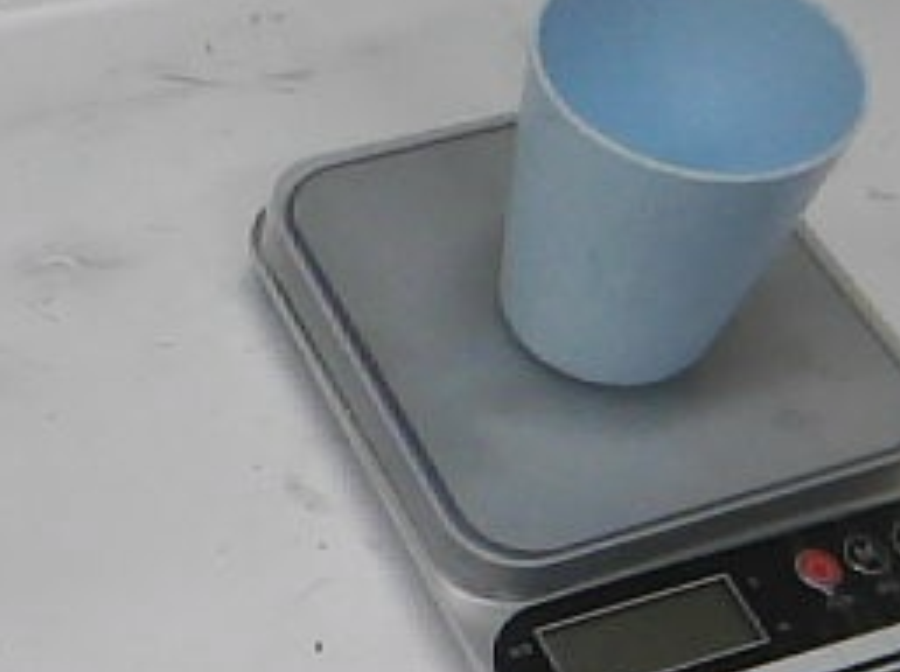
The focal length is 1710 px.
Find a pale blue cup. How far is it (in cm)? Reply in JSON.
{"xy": [695, 92], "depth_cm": 42.3}
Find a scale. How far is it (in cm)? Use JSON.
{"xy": [726, 572], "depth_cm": 42.9}
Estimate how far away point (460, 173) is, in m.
0.481
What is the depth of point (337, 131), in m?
0.546
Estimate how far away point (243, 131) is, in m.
0.543
